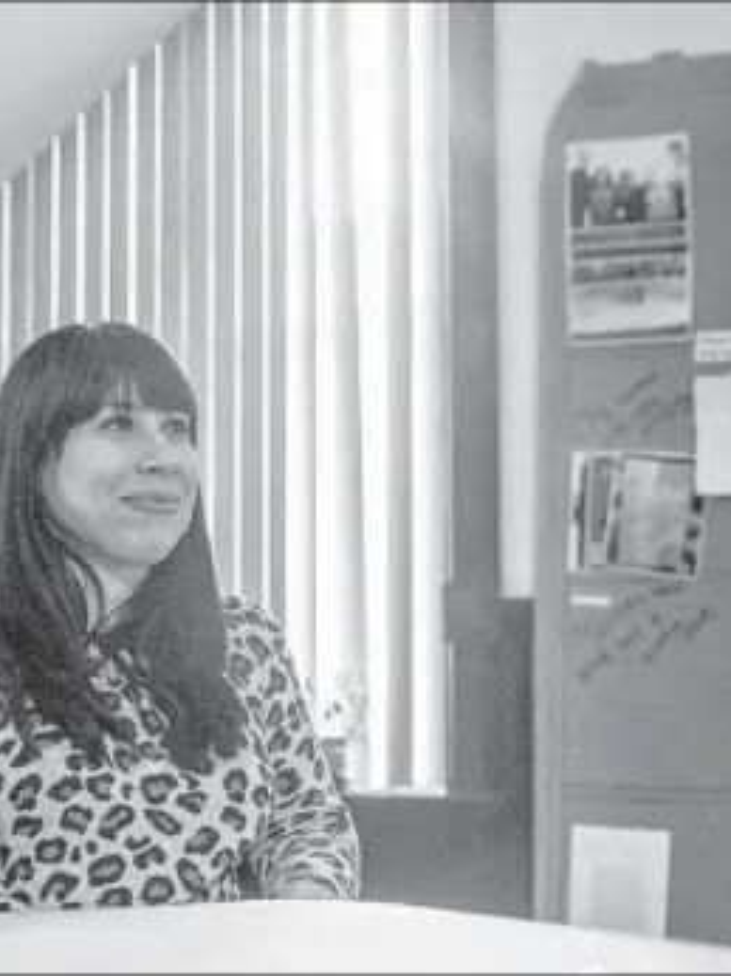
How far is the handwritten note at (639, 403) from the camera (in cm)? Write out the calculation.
Edge pixels: (570, 408), (693, 408)
Physical span ≈ 26.0 cm
Span in the image = 693 - 570 = 123 px
Focal length ≈ 1650 px
Depth = focal length * physical span / span in the image = 1650 * 26.0 / 123 = 348.8 cm
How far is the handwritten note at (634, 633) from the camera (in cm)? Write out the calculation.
Edge pixels: (573, 638), (715, 616)
Physical span ≈ 29.9 cm
Span in the image = sqrt((715 - 573)^2 + (638 - 616)^2) = 144 px
Depth = focal length * physical span / span in the image = 1650 * 29.9 / 144 = 342.6 cm
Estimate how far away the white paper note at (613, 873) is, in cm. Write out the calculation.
Edge pixels: (619, 827), (619, 931)
Physical span ≈ 21.4 cm
Span in the image = 931 - 827 = 104 px
Depth = focal length * physical span / span in the image = 1650 * 21.4 / 104 = 339.5 cm
